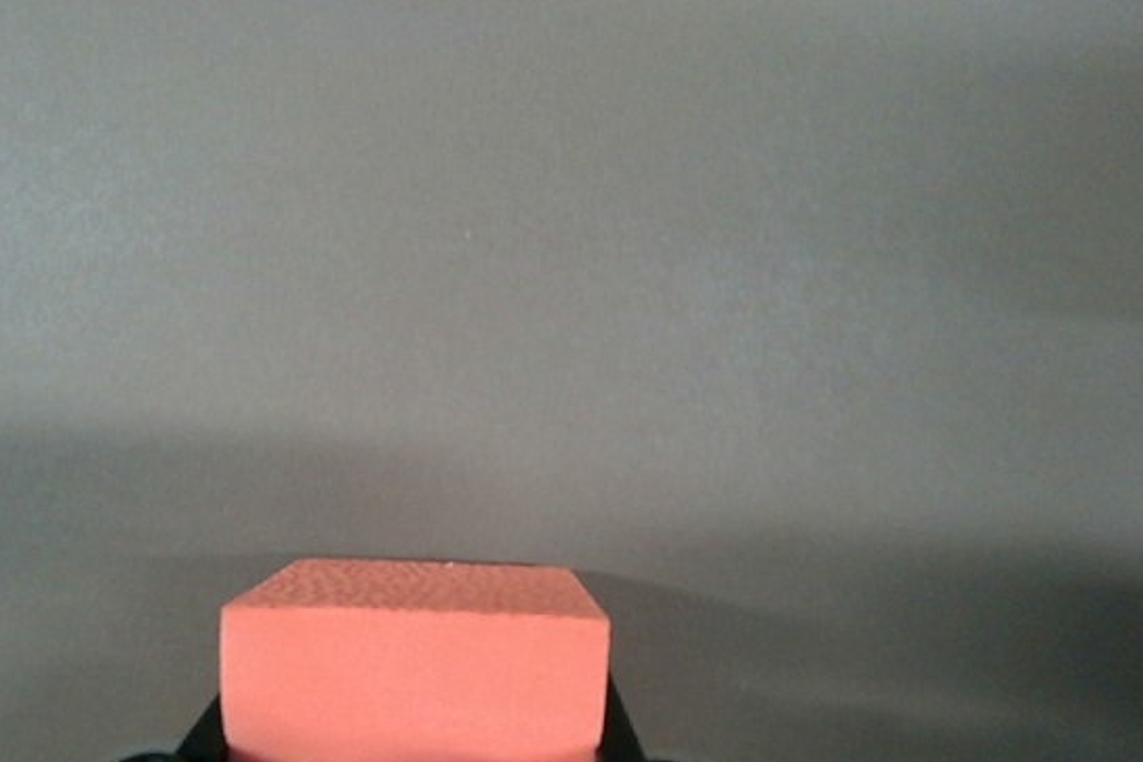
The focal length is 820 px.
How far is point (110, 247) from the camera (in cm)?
19.3
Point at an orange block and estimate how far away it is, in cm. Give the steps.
Pixel: (415, 706)
Opposite edges: (225, 735), (598, 737)
Size in pixels = √((598 - 225)² + (737 - 735)²) = 373 px
Real size ≈ 5.8 cm
Depth = focal length · real size / size in pixels = 820 · 5.8 / 373 = 12.8 cm
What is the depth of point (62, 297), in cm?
19.4
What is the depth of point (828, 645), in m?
0.190
